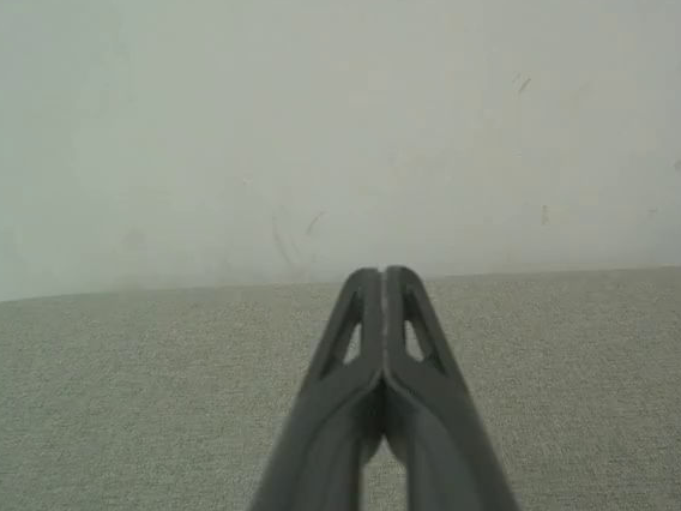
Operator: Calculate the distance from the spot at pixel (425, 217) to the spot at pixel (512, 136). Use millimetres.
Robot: roughly 116 mm
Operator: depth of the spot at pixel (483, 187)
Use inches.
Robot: roughly 21.6 in
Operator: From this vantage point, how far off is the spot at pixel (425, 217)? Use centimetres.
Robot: roughly 57.1 cm
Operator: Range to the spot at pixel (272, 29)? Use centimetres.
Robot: roughly 48.2 cm
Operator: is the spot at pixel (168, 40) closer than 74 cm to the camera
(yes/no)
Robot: yes
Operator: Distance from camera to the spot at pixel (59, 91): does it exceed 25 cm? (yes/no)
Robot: yes
